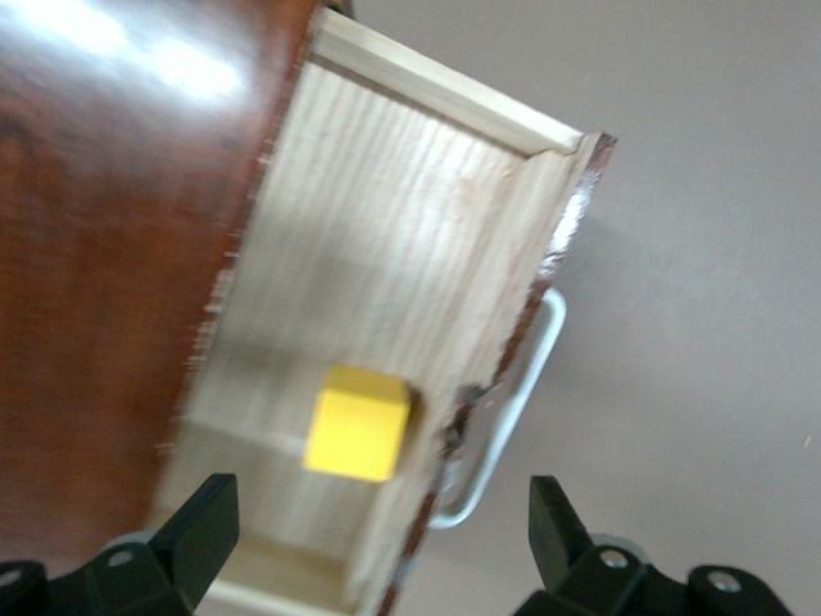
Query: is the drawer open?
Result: Yes, the drawer is pulled open.
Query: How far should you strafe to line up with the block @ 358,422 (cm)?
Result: 2.2cm to the left
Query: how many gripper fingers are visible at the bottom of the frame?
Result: Two black gripper fingers are visible.
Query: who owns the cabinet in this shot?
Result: The photo can't tell us who owns the cabinet.
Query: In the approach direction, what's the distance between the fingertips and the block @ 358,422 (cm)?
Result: Around 12.3cm
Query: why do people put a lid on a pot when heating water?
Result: A lid keeps heat and steam in, so the water boils faster.
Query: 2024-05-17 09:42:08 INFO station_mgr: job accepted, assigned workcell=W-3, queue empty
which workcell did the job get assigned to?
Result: Workcell W-3
